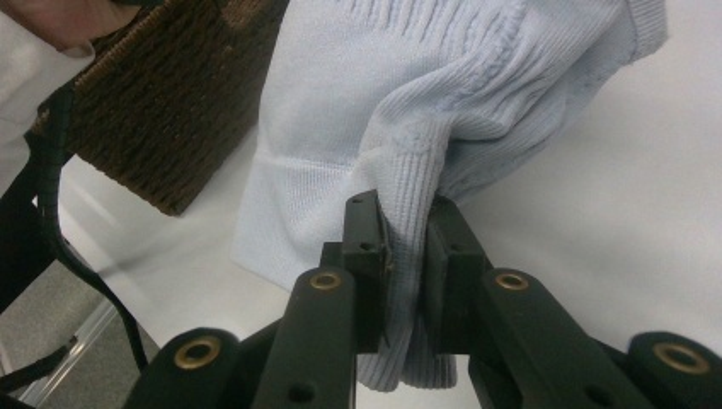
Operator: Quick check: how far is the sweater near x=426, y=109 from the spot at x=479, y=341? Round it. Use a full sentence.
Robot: The sweater near x=426, y=109 and the spot at x=479, y=341 sit about 2 inches from each other.
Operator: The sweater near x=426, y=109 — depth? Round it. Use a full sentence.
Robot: The distance from the camera to the sweater near x=426, y=109 is 4 inches.
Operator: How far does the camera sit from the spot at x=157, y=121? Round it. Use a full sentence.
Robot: The picture puts the spot at x=157, y=121 at a depth of 11 inches.
